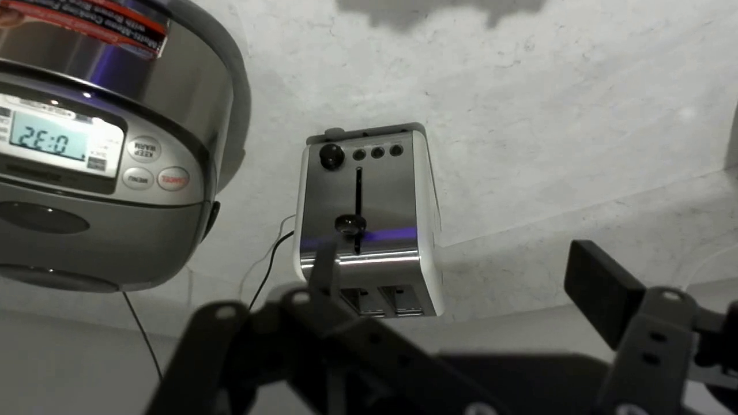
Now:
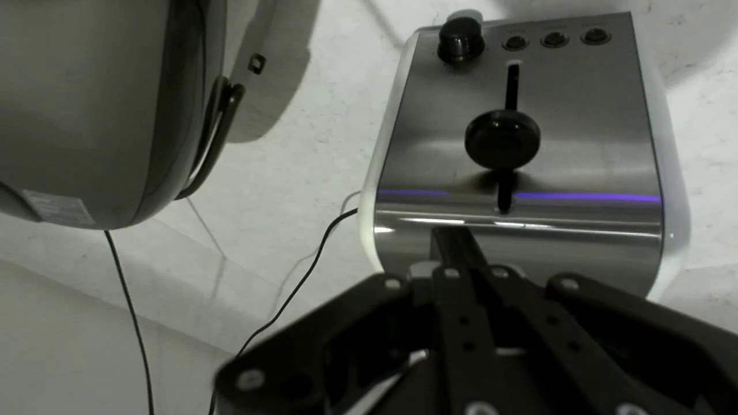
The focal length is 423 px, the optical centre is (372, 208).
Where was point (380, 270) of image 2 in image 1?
[305, 282]
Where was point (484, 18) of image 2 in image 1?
[345, 130]
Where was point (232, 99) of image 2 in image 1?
[215, 210]
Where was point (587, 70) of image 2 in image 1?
[392, 171]
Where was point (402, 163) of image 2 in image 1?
[309, 231]
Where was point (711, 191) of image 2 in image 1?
[497, 193]
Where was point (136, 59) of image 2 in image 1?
[187, 226]
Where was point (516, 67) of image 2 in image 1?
[360, 170]
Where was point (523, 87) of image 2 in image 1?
[363, 182]
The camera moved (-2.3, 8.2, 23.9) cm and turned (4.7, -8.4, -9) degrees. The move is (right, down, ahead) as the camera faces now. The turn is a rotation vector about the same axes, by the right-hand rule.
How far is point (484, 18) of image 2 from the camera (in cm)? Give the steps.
Match in image 1: (345, 130)
Lens distortion: small
With the camera's turn undone = (345, 130) rotated by (-4.7, 8.4, 9) degrees = (417, 167)
Parallax in y = 167 − 18 = 149 px
Pixels from centre = 167 − 208 = -41 px
Depth = (focal length × move down − pixels from centre × move ahead) ÷ parallax = (423 × 8.2 − (-41) × 23.9) ÷ 149 = (3468.6 − (-979.9)) ÷ 149 = 4448.5 ÷ 149 = 29.9 cm
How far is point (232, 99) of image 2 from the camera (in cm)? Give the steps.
Match in image 1: (215, 210)
Lens distortion: small
With the camera's turn undone = (215, 210) rotated by (-4.7, 8.4, 9) degrees = (281, 225)
Parallax in y = 225 − 99 = 126 px
Pixels from centre = 225 − 208 = 17 px
Depth = (focal length × move down − pixels from centre × move ahead) ÷ parallax = (423 × 8.2 − 17 × 23.9) ÷ 126 = (3468.6 − 406.3) ÷ 126 = 3062.3 ÷ 126 = 24.3 cm
